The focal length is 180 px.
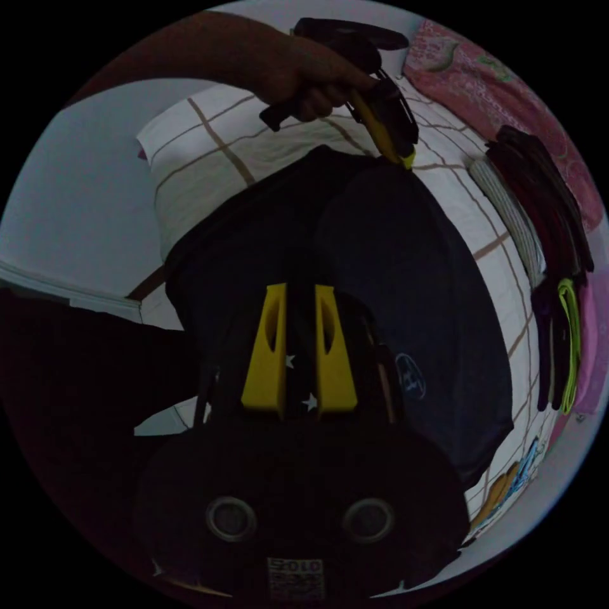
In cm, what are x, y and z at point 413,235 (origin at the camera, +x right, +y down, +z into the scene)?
(16.8, -11.6, 22.7)

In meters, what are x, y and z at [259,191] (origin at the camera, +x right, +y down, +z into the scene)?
(-0.065, -0.180, 0.227)

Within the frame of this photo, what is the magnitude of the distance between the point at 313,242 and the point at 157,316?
131.6 cm

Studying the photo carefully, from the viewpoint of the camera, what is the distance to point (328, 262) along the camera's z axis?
220 millimetres

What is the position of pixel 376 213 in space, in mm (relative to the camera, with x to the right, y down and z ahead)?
(109, -146, 228)

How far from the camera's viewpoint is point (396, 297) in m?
0.219

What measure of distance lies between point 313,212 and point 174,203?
0.878ft

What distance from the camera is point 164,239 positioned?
24.8 cm

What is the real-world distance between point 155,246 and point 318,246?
127.7cm

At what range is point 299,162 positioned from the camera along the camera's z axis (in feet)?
0.772

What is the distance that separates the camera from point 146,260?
0.950m

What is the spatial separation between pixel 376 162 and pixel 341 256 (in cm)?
22.0

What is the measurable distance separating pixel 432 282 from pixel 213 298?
31.5cm

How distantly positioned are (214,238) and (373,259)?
223mm

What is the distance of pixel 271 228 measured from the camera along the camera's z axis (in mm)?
223

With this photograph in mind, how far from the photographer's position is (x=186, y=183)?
25.1 cm

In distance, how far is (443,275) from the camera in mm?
228

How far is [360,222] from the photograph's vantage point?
0.739 feet
